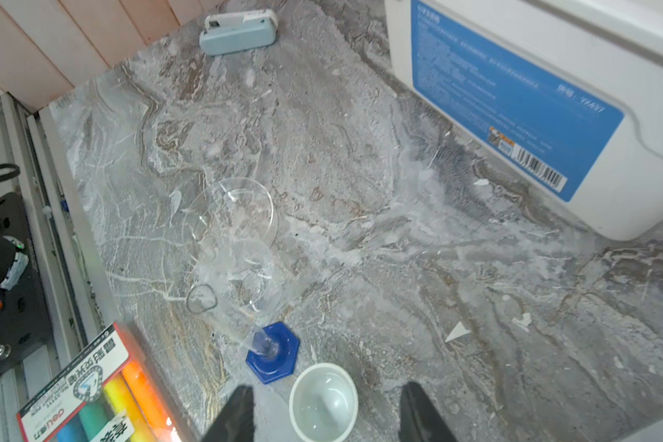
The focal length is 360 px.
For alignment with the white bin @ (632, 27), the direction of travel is right.
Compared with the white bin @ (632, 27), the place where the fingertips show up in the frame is lower.
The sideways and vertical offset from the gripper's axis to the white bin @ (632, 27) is 146 millimetres right and 78 millimetres up.
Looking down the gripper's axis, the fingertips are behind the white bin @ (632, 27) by 121 millimetres.
